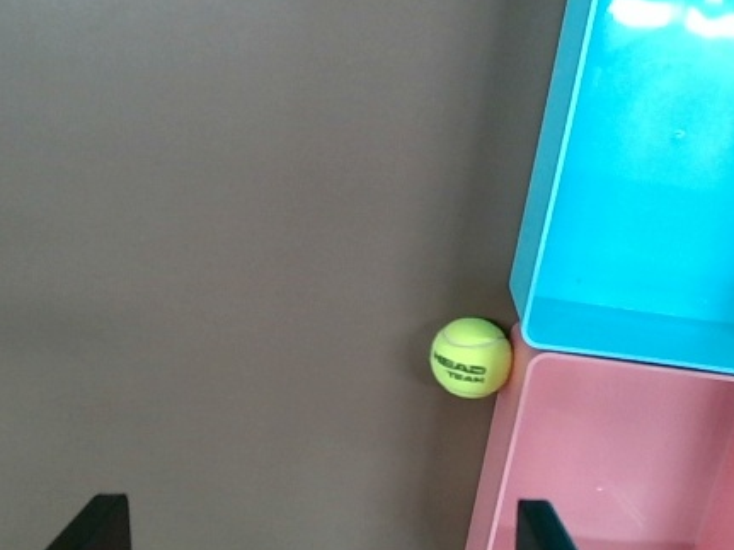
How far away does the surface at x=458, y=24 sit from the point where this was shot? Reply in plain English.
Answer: Approximately 50.9 cm.
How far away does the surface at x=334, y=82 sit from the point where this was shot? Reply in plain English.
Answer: Approximately 52.2 cm.
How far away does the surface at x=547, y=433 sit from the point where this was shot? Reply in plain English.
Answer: Approximately 60.2 cm.
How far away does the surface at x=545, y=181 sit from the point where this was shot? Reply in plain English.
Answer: Approximately 47.4 cm.
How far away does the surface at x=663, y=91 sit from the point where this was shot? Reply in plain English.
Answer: Approximately 52.2 cm.
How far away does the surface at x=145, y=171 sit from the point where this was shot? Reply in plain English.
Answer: Approximately 54.3 cm.
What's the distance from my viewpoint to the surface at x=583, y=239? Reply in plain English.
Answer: I'd say 55.5 cm.
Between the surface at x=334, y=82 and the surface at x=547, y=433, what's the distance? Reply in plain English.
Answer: About 36.3 cm apart.
